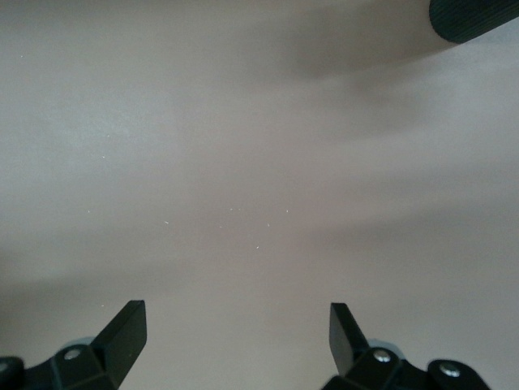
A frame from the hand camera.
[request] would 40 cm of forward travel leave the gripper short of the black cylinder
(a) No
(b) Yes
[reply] a
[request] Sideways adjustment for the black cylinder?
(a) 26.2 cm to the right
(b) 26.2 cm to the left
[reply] a
